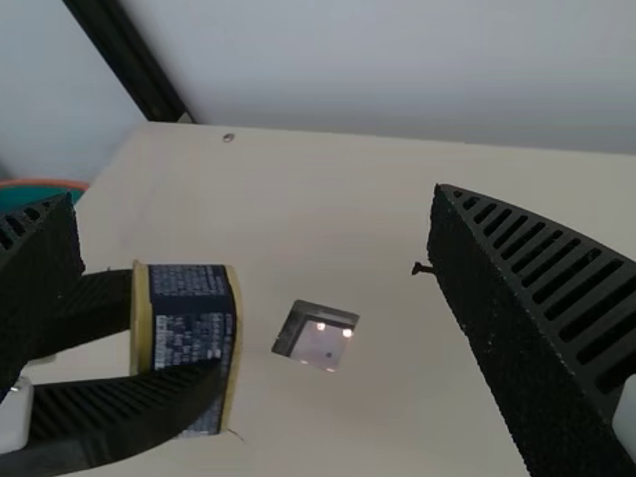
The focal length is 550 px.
What is the depth value of the can @ [187, 329]?
Roughly 246 mm.
What is the distance between the camera and the surface at [344, 437]?
I'd estimate 396 mm.
Determine whether the surface at [140, 311] or the surface at [141, 10] is closer to the camera.
The surface at [140, 311] is nearer.
